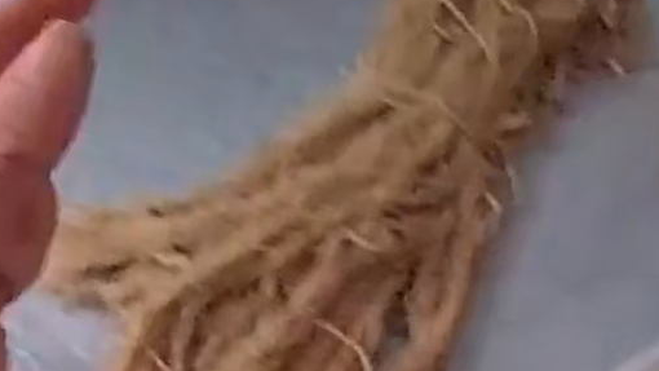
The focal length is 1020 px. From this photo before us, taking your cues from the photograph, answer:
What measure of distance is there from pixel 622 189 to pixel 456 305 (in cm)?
11.8

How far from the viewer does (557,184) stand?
547 millimetres

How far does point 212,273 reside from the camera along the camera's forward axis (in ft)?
1.607

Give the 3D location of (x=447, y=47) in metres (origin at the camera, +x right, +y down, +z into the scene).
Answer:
(0.065, -0.075, 0.552)

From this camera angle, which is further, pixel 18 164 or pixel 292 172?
pixel 292 172

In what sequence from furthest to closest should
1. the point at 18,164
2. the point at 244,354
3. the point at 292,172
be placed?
the point at 292,172 → the point at 244,354 → the point at 18,164

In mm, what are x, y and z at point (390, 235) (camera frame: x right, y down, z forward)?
(31, 25, 506)

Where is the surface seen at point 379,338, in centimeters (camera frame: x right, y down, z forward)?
(2.4, 7.4, 48.9)

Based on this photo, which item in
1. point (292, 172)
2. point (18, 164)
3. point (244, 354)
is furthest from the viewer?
point (292, 172)

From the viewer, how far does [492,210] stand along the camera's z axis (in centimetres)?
52.4

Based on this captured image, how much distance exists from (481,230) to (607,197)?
0.077 meters

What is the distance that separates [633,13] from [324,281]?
0.259 m

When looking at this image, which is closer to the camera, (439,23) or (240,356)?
(240,356)

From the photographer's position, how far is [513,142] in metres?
0.559

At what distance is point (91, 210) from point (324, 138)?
0.423ft

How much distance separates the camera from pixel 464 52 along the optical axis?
0.551 metres

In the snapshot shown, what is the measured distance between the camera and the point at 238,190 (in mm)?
520

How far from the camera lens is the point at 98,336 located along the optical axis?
20.24 inches

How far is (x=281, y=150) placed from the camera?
21.15 inches

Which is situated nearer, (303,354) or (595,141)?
(303,354)

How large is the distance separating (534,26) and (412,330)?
184 mm

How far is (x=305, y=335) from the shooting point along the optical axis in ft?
1.587

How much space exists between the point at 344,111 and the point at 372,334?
123 mm
